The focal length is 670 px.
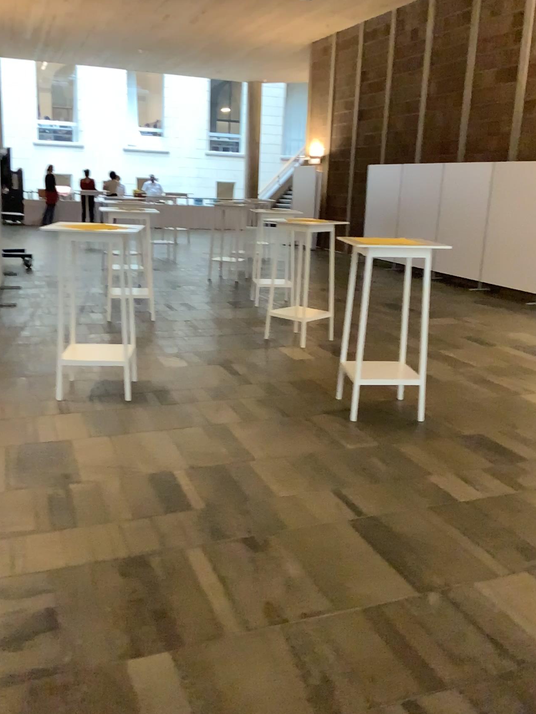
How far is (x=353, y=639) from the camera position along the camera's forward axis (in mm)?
2325

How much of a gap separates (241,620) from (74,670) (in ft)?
1.91

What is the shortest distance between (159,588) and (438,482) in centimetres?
169

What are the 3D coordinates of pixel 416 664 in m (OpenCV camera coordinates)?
(0.49, 1.01, 2.22)

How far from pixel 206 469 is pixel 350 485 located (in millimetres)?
772

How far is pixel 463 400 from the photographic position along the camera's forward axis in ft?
16.1

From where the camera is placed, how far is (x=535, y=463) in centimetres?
388

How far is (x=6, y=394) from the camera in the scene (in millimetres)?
4661

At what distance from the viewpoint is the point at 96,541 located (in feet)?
9.42

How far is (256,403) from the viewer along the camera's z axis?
183 inches

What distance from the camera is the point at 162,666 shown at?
7.11 feet

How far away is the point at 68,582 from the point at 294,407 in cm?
232

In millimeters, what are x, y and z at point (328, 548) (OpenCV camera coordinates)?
(261, 822, 2888)

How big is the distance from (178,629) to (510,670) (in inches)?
44.0

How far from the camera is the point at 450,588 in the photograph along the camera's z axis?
2638mm

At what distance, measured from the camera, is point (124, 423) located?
4.23m

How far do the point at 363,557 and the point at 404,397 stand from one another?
2207 mm

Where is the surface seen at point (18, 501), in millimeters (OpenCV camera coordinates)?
(-1188, 687, 3193)
